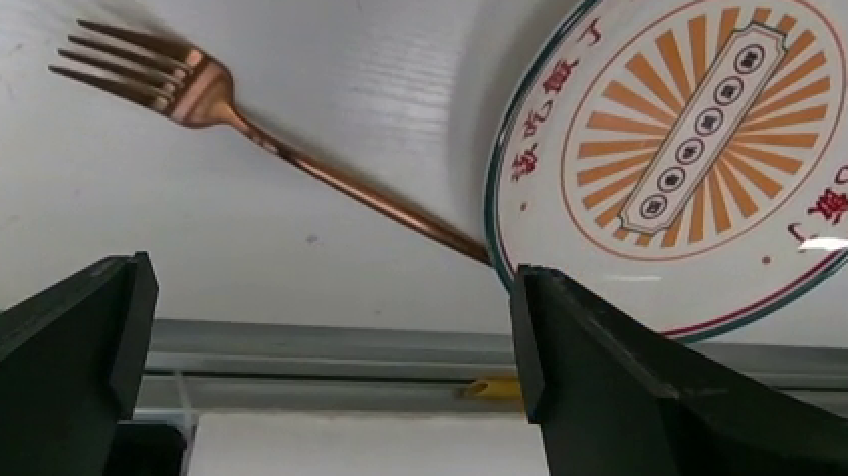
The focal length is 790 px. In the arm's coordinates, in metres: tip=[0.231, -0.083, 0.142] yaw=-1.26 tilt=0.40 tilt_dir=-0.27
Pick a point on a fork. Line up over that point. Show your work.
Fork: pixel (161, 73)
Where the gripper would land: (252, 34)
Offset right in the picture ≈ -0.031 m
Offset up in the picture ≈ -0.011 m
Picture right, in the arm's axes = (cos(yaw), sin(yaw)) = (cos(-1.26), sin(-1.26)) = (0.306, -0.952)
Picture up, in the arm's axes = (-sin(yaw), cos(yaw)) = (0.952, 0.306)
Move = offset right * picture right + offset up * picture up = -0.031 * (0.306, -0.952) + (-0.011) * (0.952, 0.306) = (-0.020, 0.026) m
Target = tip + move = (0.231, -0.083) + (-0.020, 0.026) = (0.211, -0.057) m
Distance to move = sqrt((-0.020)^2 + 0.026^2) = 0.033 m
Lined up to begin with (within 0.02 m)? 0.033 >= 0.02, so no
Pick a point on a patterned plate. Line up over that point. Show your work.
Patterned plate: pixel (736, 107)
Where the gripper would land: (252, 34)
Offset right in the picture ≈ 0.189 m
Offset up in the picture ≈ -0.043 m
Picture right, in the arm's axes = (cos(yaw), sin(yaw)) = (cos(-1.26), sin(-1.26)) = (0.306, -0.952)
Picture up, in the arm's axes = (-sin(yaw), cos(yaw)) = (0.952, 0.306)
Move = offset right * picture right + offset up * picture up = 0.189 * (0.306, -0.952) + (-0.043) * (0.952, 0.306) = (0.017, -0.193) m
Target = tip + move = (0.231, -0.083) + (0.017, -0.193) = (0.248, -0.276) m
Distance to move = sqrt(0.017^2 + (-0.193)^2) = 0.194 m
Lined up to begin with (within 0.02 m)? 0.194 >= 0.02, so no
